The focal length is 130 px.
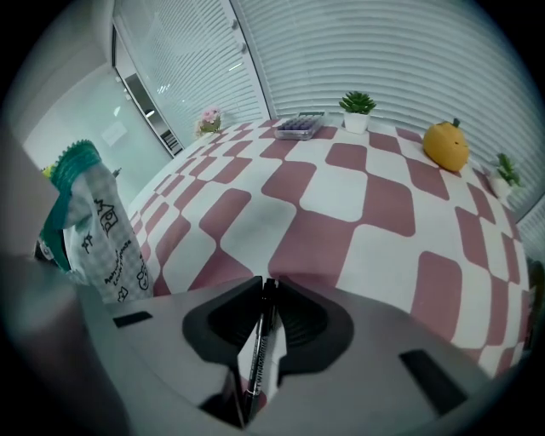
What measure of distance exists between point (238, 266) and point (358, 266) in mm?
117

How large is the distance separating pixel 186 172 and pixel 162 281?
12.45 inches

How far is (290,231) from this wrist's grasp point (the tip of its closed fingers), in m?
0.054

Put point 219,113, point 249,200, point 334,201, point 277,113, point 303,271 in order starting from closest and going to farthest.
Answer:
point 303,271 < point 334,201 < point 249,200 < point 277,113 < point 219,113

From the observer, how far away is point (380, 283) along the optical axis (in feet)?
0.270

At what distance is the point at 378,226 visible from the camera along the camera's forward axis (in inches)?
4.32

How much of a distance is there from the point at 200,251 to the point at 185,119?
104.3 cm

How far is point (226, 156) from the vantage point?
12.07 inches

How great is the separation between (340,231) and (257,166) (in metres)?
0.181

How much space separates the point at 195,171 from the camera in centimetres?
31.2

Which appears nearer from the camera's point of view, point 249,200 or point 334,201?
point 334,201

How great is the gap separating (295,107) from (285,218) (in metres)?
0.437

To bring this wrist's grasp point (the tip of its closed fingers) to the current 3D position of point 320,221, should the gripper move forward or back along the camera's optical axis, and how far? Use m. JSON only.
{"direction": "forward", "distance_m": 0.026}

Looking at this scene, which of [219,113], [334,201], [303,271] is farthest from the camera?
[219,113]

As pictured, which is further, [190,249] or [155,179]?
[155,179]

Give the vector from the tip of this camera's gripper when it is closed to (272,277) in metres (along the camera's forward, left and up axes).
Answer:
(0.006, -0.006, -0.004)

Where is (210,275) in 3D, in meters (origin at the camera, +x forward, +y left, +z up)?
(0.128, 0.070, -0.067)

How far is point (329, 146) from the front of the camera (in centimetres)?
21.4

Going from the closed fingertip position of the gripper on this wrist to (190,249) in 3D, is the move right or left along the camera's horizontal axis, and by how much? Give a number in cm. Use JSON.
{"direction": "left", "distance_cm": 10.8}

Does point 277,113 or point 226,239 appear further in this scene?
point 277,113

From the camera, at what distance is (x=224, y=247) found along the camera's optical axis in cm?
14.6

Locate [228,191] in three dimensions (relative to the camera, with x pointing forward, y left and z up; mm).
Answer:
(209, 75, 42)

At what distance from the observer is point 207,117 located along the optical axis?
17.29 inches

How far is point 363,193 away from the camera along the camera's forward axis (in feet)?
0.451

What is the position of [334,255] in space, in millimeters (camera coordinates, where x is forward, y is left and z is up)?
(109, -56, -36)

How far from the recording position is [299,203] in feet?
0.506

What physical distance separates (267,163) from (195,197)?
0.155 m
